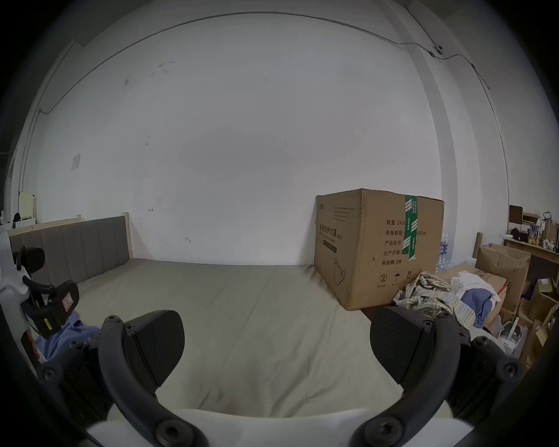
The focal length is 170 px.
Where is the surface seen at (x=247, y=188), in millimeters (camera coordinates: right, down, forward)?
(-217, -240, 1138)

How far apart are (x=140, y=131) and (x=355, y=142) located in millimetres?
1793

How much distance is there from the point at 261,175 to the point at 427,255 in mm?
1092

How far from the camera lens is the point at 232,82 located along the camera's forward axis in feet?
3.388

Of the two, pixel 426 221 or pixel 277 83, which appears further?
pixel 277 83

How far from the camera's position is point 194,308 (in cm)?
59.2

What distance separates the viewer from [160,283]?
75.0 cm

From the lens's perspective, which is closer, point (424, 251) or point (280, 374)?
point (280, 374)

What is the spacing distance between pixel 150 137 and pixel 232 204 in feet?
3.097

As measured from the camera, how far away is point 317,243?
1148mm

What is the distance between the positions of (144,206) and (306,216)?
1.272 m

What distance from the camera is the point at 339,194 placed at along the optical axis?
79.5cm

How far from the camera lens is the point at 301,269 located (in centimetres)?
112.1

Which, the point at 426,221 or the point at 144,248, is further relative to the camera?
the point at 144,248

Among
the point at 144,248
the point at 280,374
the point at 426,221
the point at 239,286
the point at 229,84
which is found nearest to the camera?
the point at 280,374

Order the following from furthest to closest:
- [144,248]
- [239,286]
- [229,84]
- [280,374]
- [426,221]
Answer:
[144,248]
[229,84]
[239,286]
[426,221]
[280,374]

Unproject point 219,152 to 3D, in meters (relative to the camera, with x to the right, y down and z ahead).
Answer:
(-0.420, -0.503, 1.097)

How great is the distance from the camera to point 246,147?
43.54 inches

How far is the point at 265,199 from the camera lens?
3.786ft

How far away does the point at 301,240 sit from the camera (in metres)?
1.202

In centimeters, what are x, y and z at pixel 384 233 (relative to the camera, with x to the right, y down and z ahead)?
(41.0, 3.8, 59.4)

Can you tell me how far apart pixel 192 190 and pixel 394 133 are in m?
1.705

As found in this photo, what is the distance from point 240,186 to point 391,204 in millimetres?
911
